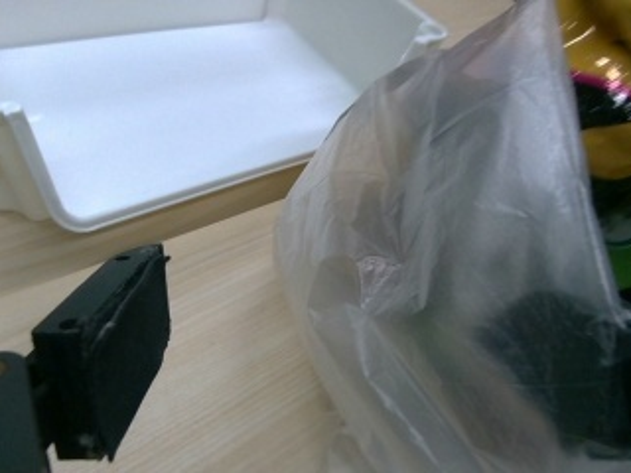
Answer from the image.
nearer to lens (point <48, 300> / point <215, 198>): Point <48, 300>.
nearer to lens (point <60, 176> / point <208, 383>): Point <208, 383>.
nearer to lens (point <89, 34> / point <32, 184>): Point <32, 184>.
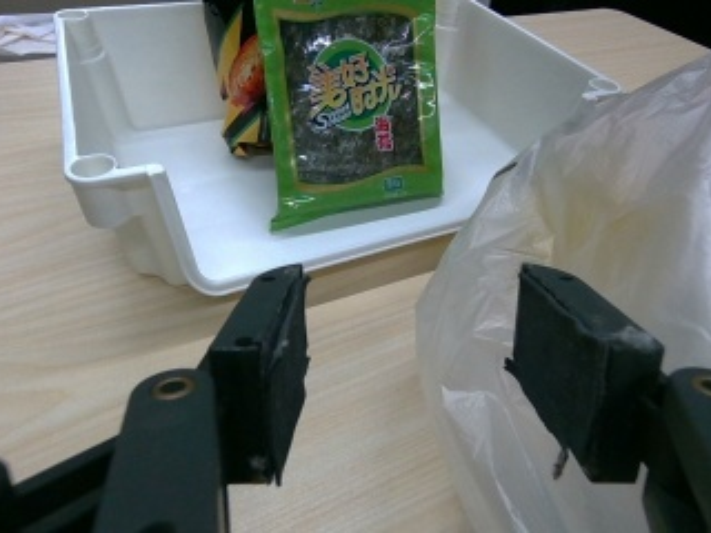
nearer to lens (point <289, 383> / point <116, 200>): Point <289, 383>.
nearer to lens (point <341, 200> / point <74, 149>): Point <74, 149>.
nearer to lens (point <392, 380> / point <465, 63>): Point <392, 380>.
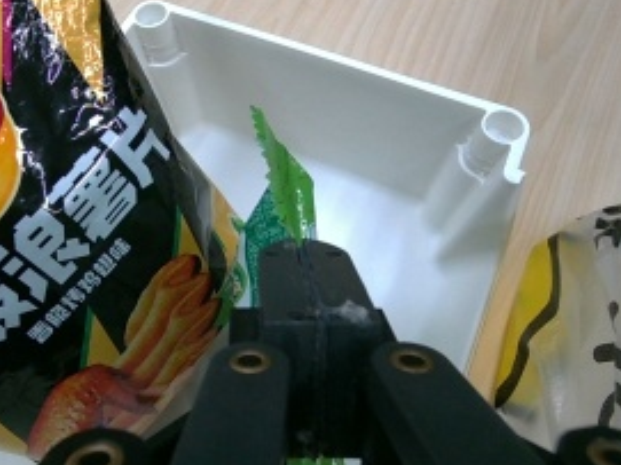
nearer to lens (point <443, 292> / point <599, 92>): Point <443, 292>.
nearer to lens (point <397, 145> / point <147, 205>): Point <147, 205>.
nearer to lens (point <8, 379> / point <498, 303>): Point <8, 379>.
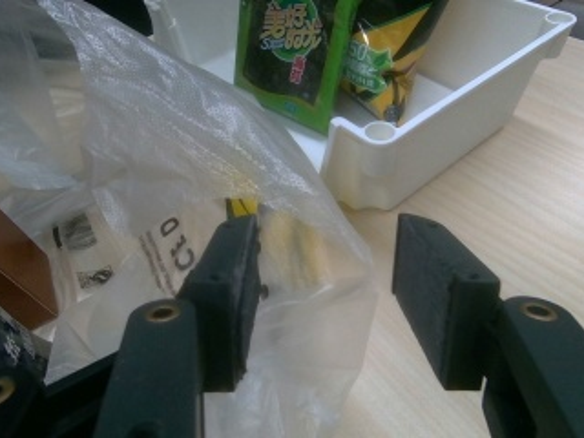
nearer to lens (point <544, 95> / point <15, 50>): Point <15, 50>.
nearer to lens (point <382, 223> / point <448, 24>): Point <382, 223>.
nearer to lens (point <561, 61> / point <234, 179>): Point <234, 179>.
